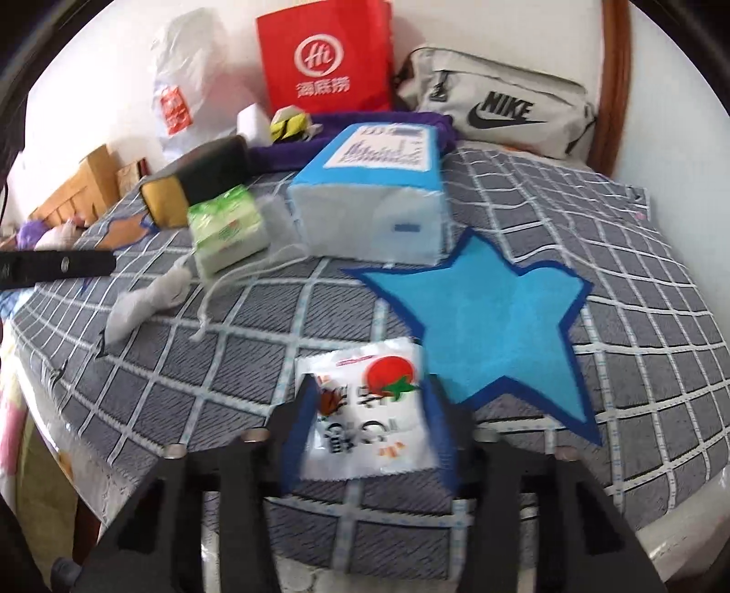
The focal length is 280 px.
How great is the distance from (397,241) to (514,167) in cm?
27.1

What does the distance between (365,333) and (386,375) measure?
2.8 cm

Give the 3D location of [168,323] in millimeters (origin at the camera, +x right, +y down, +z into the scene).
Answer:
(-134, 8, 151)

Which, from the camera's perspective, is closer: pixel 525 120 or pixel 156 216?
pixel 156 216

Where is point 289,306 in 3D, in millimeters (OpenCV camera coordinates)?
(-46, -2, 153)

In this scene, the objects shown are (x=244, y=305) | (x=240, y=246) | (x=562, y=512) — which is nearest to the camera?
(x=562, y=512)

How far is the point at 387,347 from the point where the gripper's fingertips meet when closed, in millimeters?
20

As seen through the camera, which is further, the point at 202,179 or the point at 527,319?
the point at 202,179

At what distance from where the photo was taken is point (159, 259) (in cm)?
20.1

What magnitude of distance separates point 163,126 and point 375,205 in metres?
0.574

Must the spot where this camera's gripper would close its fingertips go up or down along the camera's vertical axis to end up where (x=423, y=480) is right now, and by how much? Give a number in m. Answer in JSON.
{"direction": "down", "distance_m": 0.028}

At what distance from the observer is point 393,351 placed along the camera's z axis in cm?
12.8

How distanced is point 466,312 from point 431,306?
19 millimetres

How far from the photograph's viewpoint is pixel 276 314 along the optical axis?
0.150 m

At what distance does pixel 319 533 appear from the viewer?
0.079 metres

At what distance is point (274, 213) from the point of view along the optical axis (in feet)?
0.730

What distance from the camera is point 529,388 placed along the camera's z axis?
4.38 inches

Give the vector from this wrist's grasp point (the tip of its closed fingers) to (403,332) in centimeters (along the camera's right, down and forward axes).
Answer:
(1.5, -2.6, 1.0)

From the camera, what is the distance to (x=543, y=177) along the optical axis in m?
0.294

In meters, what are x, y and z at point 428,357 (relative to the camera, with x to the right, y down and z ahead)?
(0.027, 0.022, 0.129)

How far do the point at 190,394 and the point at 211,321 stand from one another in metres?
0.047

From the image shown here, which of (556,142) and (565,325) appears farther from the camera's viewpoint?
(556,142)

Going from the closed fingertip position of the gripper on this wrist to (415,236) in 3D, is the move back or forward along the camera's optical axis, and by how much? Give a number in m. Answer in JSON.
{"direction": "forward", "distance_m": 0.030}

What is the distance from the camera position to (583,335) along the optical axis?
125 millimetres

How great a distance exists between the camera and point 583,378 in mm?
111

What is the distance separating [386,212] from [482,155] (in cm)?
27.0

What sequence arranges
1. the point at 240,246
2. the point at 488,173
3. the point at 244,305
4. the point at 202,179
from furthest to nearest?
the point at 488,173
the point at 202,179
the point at 240,246
the point at 244,305
